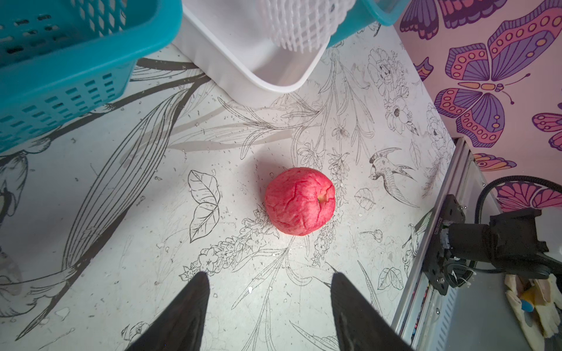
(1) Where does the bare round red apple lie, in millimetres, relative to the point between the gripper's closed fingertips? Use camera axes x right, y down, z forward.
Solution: [28, -33, 88]
